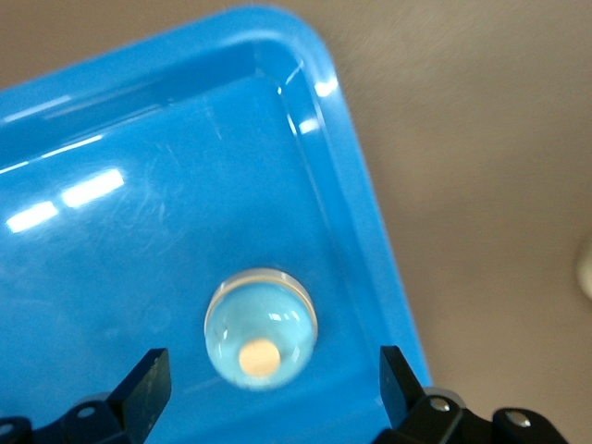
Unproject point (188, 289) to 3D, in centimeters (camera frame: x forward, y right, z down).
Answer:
(21.5, -6.6, 4.0)

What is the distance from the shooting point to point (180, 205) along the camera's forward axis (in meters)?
0.204

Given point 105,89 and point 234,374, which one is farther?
point 234,374

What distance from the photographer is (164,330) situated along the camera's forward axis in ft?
0.718

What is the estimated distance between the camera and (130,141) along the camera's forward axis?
19.5 cm

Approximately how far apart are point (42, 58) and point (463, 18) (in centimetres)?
22.9

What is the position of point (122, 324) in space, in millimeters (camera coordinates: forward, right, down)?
(216, -107, 61)

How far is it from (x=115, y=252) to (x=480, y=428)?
19.5 cm

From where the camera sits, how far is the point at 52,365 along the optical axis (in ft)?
0.712

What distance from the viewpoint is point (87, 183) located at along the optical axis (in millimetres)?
198

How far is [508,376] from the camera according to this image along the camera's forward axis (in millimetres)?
244

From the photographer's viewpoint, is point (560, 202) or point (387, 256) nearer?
point (387, 256)

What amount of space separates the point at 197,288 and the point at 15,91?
0.428 ft

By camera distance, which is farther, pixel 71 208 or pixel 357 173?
pixel 71 208

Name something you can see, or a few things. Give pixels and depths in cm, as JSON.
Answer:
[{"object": "bell", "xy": [261, 328], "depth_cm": 18.5}]

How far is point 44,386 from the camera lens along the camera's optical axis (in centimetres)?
21.9

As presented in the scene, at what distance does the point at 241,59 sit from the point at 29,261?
16.6 centimetres

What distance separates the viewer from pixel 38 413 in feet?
0.728
